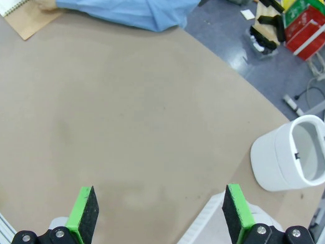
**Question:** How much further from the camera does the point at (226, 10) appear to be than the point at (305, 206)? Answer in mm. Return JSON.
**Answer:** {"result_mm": 1423}

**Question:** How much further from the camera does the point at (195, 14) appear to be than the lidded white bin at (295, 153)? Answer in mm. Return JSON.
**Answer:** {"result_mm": 1430}

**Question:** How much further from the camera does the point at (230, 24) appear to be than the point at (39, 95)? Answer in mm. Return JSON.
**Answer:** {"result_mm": 1401}

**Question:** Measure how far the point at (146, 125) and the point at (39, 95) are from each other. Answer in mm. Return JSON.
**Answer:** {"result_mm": 238}

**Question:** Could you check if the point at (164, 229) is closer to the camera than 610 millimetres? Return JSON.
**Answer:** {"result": true}

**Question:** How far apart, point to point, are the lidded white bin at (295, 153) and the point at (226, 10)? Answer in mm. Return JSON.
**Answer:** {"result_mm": 1917}

